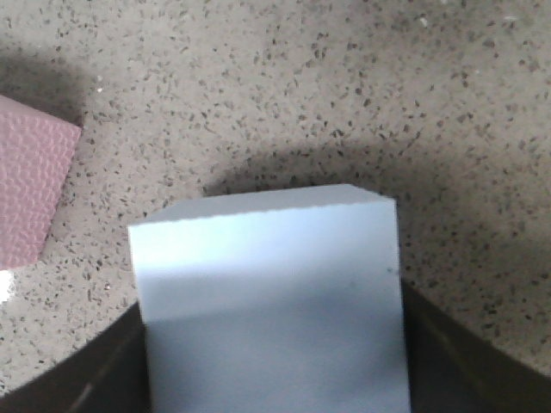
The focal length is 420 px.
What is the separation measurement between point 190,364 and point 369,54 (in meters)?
0.120

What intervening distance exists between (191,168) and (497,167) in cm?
11.1

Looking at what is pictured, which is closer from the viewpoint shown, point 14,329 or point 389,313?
point 389,313

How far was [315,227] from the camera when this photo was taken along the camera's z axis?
0.094 metres

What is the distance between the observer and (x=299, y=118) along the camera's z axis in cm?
15.9

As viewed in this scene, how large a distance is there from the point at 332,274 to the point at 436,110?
8.7cm

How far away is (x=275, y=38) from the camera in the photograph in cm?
16.0

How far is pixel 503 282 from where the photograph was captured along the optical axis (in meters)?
0.149

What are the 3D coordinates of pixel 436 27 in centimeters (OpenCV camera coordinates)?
(5.8, -6.0, 15.1)

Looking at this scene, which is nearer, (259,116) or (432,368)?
(432,368)

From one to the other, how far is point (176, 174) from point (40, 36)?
81 millimetres

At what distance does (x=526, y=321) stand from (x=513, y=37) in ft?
0.322

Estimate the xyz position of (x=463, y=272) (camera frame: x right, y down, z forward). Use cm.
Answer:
(6.7, 2.7, 15.1)

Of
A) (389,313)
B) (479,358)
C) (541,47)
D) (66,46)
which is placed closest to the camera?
(479,358)

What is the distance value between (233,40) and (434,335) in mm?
126

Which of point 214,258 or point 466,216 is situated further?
point 466,216

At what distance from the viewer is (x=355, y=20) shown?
0.155 meters

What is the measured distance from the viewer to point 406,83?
0.153m

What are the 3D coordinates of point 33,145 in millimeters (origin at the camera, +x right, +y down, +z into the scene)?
(-83, -18, 148)

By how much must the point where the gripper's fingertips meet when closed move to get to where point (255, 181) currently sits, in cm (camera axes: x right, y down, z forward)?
(-1.0, -3.8, 4.5)

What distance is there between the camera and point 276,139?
16.0 centimetres

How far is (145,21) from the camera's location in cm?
16.7

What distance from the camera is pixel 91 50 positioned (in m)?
0.171

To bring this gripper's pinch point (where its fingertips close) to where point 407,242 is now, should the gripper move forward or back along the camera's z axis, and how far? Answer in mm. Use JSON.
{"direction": "forward", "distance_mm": 37}

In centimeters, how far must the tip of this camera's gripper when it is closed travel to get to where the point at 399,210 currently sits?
6.3

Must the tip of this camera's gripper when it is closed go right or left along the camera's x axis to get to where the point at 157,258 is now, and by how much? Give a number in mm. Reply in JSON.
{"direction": "left", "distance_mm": 29}

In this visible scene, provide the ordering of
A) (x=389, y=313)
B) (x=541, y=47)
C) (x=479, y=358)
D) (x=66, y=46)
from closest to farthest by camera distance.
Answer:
(x=479, y=358)
(x=389, y=313)
(x=541, y=47)
(x=66, y=46)
